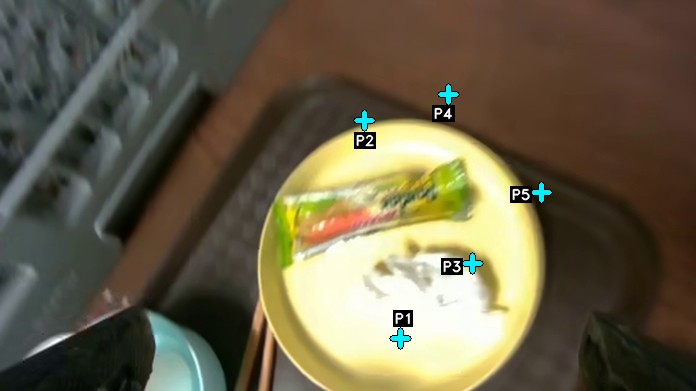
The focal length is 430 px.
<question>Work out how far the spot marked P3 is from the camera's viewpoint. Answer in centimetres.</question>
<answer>27.8</answer>
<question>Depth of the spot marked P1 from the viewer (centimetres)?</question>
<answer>28.1</answer>
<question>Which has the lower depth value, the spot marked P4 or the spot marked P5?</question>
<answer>spot marked P5</answer>
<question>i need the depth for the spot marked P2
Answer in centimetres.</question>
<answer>33.6</answer>
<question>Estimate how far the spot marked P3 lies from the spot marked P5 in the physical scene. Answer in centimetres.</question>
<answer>6.7</answer>
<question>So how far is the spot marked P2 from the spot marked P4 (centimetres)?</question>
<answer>6.7</answer>
